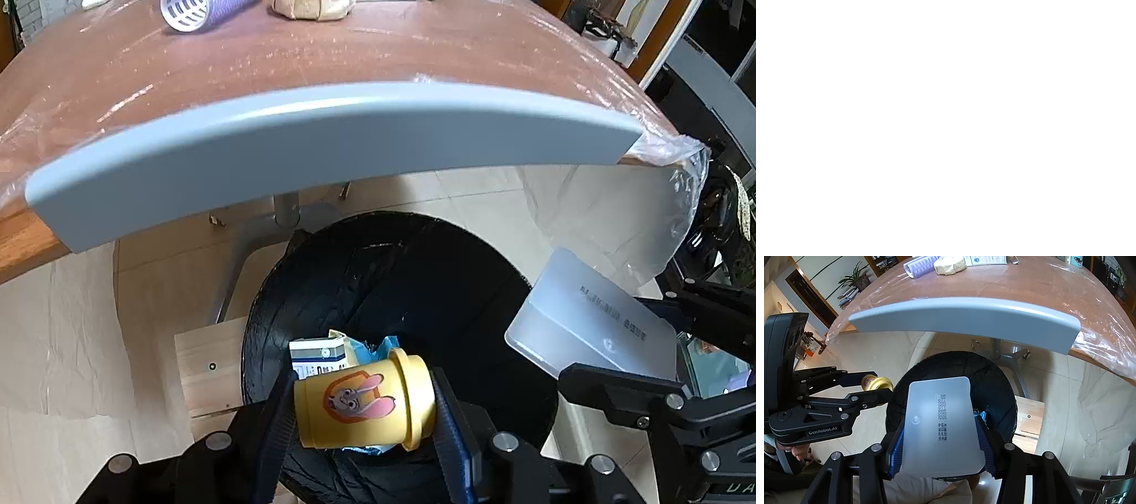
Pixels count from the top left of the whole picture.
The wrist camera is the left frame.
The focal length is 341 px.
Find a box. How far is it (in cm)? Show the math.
Pixel: (318, 354)
Edge pixels: (291, 362), (348, 347)
Size in the image = sqrt((348 - 291)^2 + (362 - 347)^2) = 59 px
Real size ≈ 5.2 cm
Distance = focal length * real size / size in the image = 341 * 5.2 / 59 = 30.1 cm
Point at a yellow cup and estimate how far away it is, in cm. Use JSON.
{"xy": [364, 407], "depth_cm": 9.6}
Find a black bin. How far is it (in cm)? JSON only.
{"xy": [418, 290], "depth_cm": 31.3}
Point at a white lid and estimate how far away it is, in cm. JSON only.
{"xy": [593, 318], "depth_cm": 11.1}
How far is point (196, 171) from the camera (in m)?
0.088
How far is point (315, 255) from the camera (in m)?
0.253
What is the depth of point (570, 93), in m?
0.159
